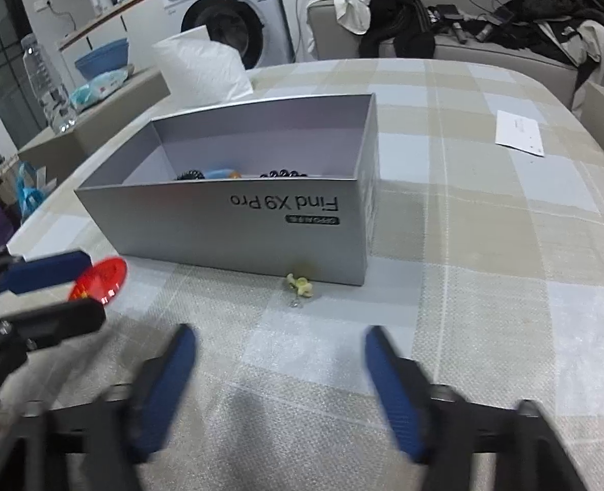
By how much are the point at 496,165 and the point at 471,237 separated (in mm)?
92

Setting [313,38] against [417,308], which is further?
[313,38]

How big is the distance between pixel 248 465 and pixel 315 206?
11.0 centimetres

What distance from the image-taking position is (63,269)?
14.0 centimetres

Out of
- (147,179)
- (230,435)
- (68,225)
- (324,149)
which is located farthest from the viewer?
(68,225)

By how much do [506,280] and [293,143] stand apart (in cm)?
16.4

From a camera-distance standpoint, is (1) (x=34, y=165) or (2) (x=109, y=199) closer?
(2) (x=109, y=199)

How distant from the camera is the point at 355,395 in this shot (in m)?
0.119

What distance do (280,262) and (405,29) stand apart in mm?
1239

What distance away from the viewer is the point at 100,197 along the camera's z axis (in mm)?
162

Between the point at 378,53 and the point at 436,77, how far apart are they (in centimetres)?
79.6

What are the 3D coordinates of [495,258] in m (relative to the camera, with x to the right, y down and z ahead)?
(0.109, 0.007, 0.152)

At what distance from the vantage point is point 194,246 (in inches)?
6.75

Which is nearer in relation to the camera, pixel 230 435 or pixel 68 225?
pixel 230 435

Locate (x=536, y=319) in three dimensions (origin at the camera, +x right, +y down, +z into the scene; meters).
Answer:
(0.118, 0.036, 0.122)

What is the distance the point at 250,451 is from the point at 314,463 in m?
0.027

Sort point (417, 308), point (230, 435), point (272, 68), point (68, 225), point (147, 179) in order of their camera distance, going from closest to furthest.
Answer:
1. point (230, 435)
2. point (417, 308)
3. point (147, 179)
4. point (68, 225)
5. point (272, 68)

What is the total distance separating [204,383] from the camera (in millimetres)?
132

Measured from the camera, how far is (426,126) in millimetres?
267

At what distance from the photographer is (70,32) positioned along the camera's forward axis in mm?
1505

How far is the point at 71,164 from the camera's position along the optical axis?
469 millimetres

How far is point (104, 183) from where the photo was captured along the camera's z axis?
0.191 metres

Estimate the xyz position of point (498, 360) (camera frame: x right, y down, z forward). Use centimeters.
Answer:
(8.9, 5.1, 11.4)
